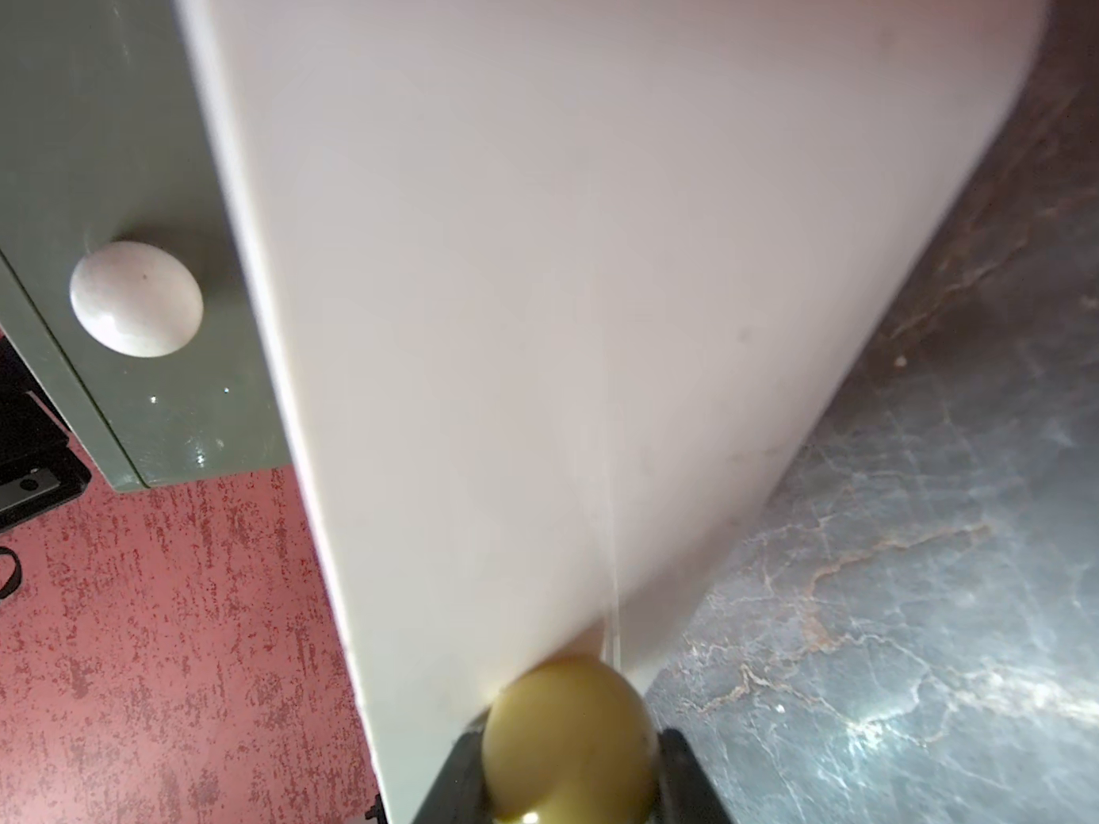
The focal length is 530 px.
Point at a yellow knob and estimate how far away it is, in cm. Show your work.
Location: (568, 738)
Edges: (483, 764), (655, 764)
Span in the image = 655 - 483 = 172 px
Physical span ~ 2.7 cm
Distance = focal length * physical span / span in the image = 530 * 2.7 / 172 = 8.3 cm
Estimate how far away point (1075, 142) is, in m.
0.100
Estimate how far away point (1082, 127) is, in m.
0.098
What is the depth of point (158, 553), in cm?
64.8
